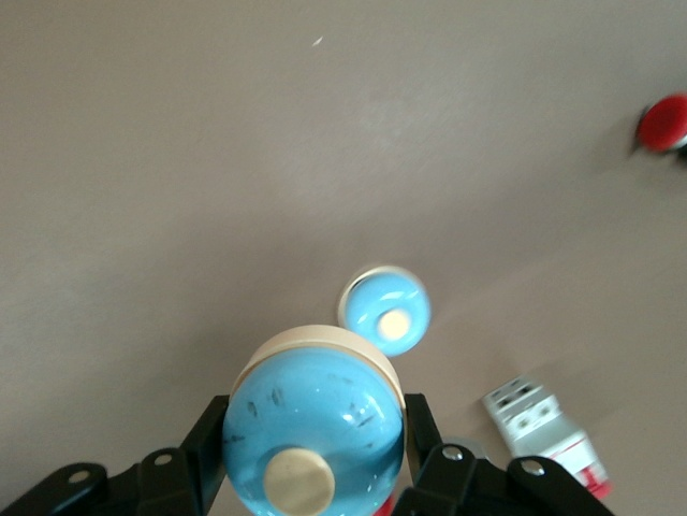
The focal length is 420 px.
Operator: Could you estimate how far the mat near (x=215, y=194) is from the camera (cm)?
Robot: It's about 28.7 centimeters away.
Operator: Is the surface at (x=352, y=228) nearer to the camera than the cream knob near (x=313, y=430), or the other way round?
Robot: Should be the cream knob near (x=313, y=430).
Operator: Is the camera more than 20 centimeters away from the surface at (x=535, y=248)? (Y/N)
Robot: Y
Operator: Checking: how far is the surface at (x=297, y=316) from my camera right now (cm)?
Robot: Around 30.5 centimeters.
Operator: What depth would a depth sensor at the camera report for the surface at (x=35, y=45) (cm)?
Robot: Looks like 26.3 centimeters.
